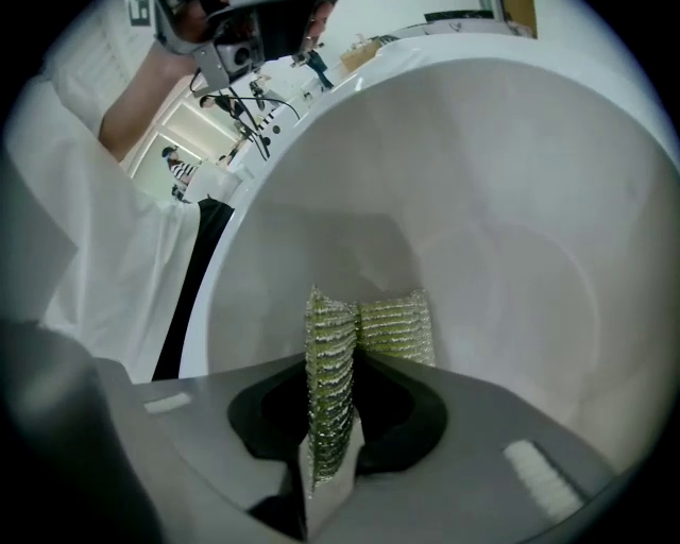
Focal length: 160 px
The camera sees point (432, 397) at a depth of 4.7 centimeters.
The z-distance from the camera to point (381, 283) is 17.9 centimeters.
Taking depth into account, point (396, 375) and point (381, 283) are 12.0 centimeters apart.
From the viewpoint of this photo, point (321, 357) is 7.6 centimeters away.
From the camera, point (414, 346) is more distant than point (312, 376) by 3.2 centimeters.
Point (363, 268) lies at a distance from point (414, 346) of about 10.0 centimeters.
